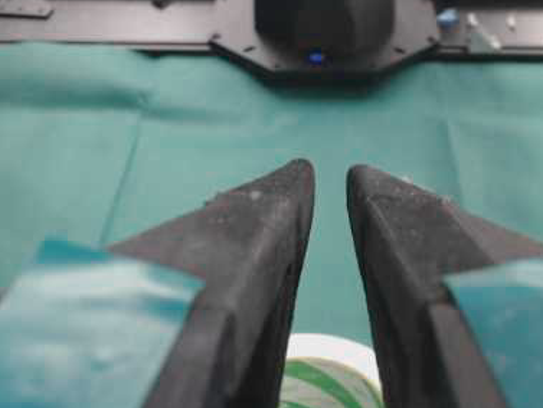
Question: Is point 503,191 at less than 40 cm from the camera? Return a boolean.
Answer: false

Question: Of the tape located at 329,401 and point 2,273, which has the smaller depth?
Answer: tape located at 329,401

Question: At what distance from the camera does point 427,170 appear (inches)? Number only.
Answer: 25.9

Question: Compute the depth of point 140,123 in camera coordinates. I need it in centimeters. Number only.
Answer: 71.4

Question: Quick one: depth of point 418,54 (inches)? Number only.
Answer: 30.1

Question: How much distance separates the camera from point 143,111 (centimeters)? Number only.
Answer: 72.6

